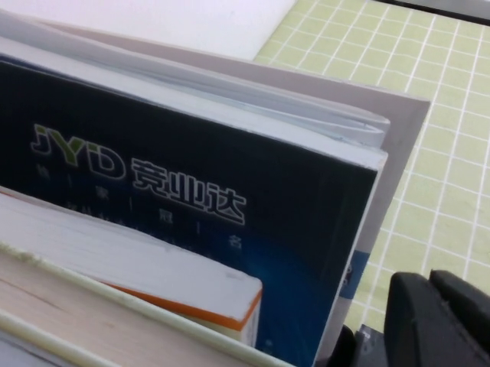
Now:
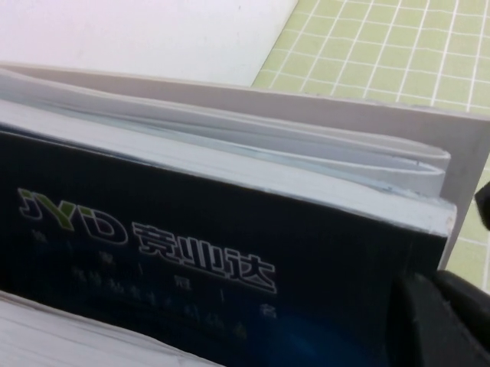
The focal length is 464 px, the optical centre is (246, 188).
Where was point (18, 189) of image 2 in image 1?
[35, 124]
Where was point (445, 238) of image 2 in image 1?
[375, 172]
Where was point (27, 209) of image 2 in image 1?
[38, 144]
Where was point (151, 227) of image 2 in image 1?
[148, 163]
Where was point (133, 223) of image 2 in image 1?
[133, 159]
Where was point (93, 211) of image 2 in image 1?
[99, 147]
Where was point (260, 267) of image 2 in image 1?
[234, 200]
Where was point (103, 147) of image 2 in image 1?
[119, 88]
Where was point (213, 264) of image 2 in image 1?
[196, 198]
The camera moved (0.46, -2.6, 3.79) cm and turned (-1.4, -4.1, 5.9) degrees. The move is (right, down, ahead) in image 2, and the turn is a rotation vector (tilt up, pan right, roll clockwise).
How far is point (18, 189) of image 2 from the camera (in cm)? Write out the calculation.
Same point in image 1: (35, 124)
Lens distortion: small
With the camera's turn undone = (35, 124) rotated by (1.4, 4.1, -5.9) degrees = (67, 134)
Disparity in y = 134 - 189 = -55 px
Pixels from centre = 134 - 188 = -54 px
Depth = (focal length * move down - pixels from centre * move ahead) / disparity = (464 * (-2.6) - (-54) * 3.79) / (-55) = (-1206.4 - (-204.66)) / (-55) = -1001.74 / (-55) = 18.2 cm
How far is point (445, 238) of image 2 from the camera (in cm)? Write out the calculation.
Same point in image 1: (375, 172)
Lens distortion: small
With the camera's turn undone = (375, 172) rotated by (1.4, 4.1, -5.9) degrees = (409, 145)
Disparity in y = 145 - 238 = -93 px
Pixels from centre = 145 - 188 = -43 px
Depth = (focal length * move down - pixels from centre * move ahead) / disparity = (464 * (-2.6) - (-43) * 3.79) / (-93) = (-1206.4 - (-162.97)) / (-93) = -1043.43 / (-93) = 11.2 cm
